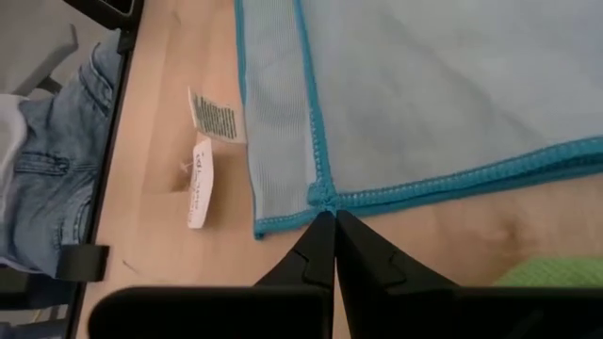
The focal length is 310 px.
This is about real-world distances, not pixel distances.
**Question:** What is the direct line distance between point (204, 25) and point (133, 169)? No need to be exact. Reply in plain English.
**Answer:** In the real scene, point (204, 25) and point (133, 169) are separated by 117 millimetres, point to point.

**Question:** Is point (360, 163) less than 200 millimetres away from where the picture was taken?
**Answer:** Yes

**Question:** how far apart point (576, 47) and point (335, 317)
No need to be exact. Reply in plain English.
**Answer:** Point (576, 47) and point (335, 317) are 140 millimetres apart.

**Question:** Work out whether point (328, 122) or point (204, 25) is the more distant one. Reply in plain English.
**Answer:** When point (328, 122) and point (204, 25) are compared by camera distance, the farther is point (204, 25).

**Question:** Please tell me the depth of point (133, 169) as seen from the camera. No need to be exact. Reply in plain English.
**Answer:** In camera coordinates, point (133, 169) has a depth of 220 millimetres.

**Question:** Say which is nearer to the lens: point (329, 105) or point (576, 47). Reply in plain English.
**Answer:** Between point (329, 105) and point (576, 47), the one more in the foreground is point (576, 47).

**Question:** How far is point (335, 317) from where the picture was taken? No need to be exact. Reply in plain English.
**Answer:** Judging by eye, point (335, 317) is 128 millimetres from the camera.

**Question:** What's the 3D distance point (328, 122) to point (360, 163)? No need to be exact. Reply in plain English.
**Answer:** A string stretched from point (328, 122) to point (360, 163) would measure 28 millimetres.

